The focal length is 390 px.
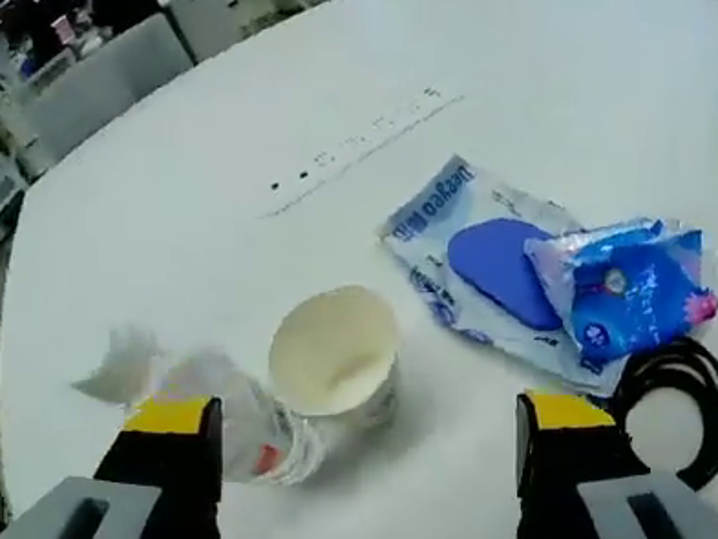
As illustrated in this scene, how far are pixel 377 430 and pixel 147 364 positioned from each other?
167 millimetres

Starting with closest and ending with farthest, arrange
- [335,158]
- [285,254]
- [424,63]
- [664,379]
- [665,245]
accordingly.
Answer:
[664,379] → [665,245] → [285,254] → [335,158] → [424,63]

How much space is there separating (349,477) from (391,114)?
1.265 feet

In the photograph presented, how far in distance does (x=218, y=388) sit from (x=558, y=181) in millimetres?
324

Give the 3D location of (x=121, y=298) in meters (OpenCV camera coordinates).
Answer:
(-0.258, 0.038, 0.362)

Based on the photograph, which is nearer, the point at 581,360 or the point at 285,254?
the point at 581,360

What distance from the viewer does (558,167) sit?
12.88 inches

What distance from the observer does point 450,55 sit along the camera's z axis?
0.50m

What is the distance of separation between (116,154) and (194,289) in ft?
1.42

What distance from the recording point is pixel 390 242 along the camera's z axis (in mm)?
308

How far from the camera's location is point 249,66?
0.64 m

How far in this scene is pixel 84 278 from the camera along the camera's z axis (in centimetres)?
40.0

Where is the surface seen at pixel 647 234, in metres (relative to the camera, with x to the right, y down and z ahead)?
(0.225, -0.021, 0.239)

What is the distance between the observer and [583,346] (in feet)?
0.64

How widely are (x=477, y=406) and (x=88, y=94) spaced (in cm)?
101.9

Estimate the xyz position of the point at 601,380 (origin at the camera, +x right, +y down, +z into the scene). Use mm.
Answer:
(145, 71, 193)

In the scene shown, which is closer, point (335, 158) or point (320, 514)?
point (320, 514)

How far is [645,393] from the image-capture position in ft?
0.65

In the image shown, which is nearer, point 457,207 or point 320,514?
point 320,514

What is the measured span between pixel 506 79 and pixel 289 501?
50.9 centimetres

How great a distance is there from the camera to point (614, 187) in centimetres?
29.7

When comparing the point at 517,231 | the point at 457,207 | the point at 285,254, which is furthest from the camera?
the point at 285,254

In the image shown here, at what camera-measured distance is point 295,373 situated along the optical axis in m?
0.20
